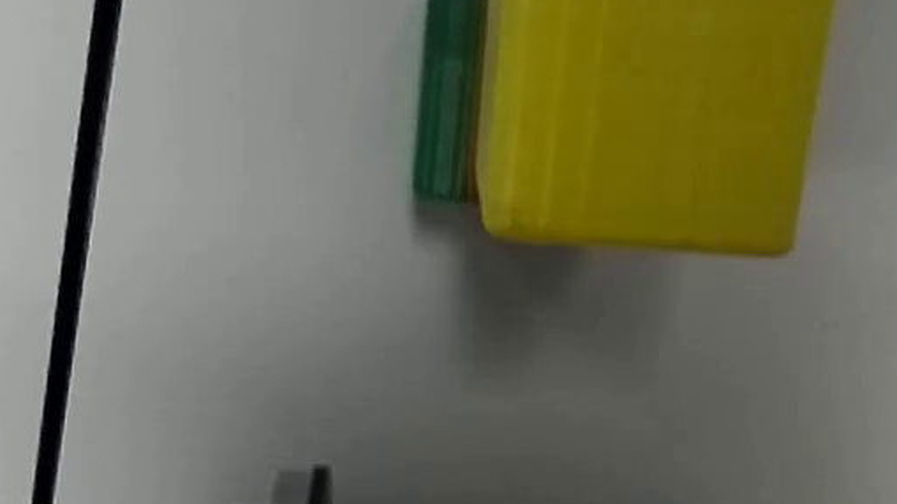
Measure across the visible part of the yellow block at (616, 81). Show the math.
Real size ≈ 5.0 cm
Opposite edges: (483, 74), (818, 94)
Apparent size = √((818 − 483)² + (94 − 74)²) = 336 px
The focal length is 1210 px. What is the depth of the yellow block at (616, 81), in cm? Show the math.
Distance from the camera = focal length × real size ÷ apparent size = 1210 × 5.0 ÷ 336 = 18.0 cm
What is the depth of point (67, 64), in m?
0.334
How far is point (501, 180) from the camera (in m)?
0.189
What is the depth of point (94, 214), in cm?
34.6
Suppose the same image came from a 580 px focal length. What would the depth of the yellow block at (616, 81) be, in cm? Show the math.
Distance from the camera = focal length × real size ÷ apparent size = 580 × 5.0 ÷ 336 = 8.6 cm
